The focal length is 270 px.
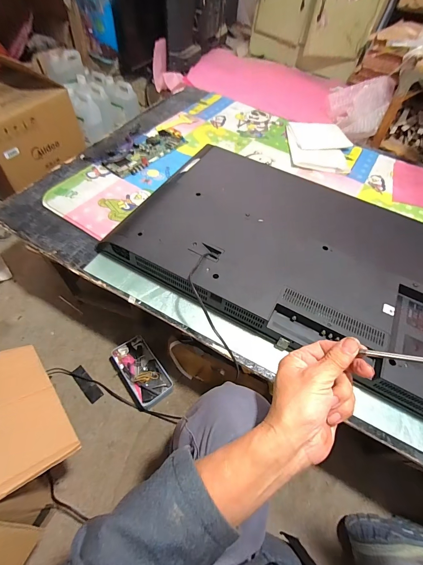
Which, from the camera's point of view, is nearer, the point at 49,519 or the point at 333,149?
the point at 49,519

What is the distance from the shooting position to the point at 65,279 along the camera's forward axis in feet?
2.618

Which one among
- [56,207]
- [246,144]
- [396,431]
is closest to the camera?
[396,431]

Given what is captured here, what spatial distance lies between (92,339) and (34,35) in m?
1.333

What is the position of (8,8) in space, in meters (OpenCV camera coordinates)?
(-0.929, -1.251, 1.254)

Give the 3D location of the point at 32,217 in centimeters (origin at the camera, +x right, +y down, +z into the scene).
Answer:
(-46.2, -16.8, 71.0)

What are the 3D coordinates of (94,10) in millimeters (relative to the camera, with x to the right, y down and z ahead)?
(-481, -1121, 1131)

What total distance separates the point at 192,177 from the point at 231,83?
1.031 m

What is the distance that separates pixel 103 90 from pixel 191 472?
1.540 meters

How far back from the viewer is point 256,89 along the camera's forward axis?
4.736 ft

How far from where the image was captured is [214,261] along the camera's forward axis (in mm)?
585

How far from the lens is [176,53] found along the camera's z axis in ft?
4.098

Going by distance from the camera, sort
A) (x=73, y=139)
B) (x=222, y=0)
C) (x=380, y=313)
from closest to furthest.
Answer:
1. (x=380, y=313)
2. (x=73, y=139)
3. (x=222, y=0)

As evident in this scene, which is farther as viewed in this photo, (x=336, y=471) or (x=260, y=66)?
(x=260, y=66)

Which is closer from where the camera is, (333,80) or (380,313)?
(380,313)

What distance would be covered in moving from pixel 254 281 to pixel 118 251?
12.17 inches

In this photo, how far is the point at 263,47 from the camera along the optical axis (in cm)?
156.6

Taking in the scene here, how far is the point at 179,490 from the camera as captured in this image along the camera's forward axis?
26.8 cm

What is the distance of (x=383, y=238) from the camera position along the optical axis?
77.8cm

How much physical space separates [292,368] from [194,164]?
2.322ft

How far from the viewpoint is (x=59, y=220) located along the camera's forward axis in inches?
27.83

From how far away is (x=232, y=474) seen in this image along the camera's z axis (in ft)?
0.859

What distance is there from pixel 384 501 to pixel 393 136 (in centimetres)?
122.7
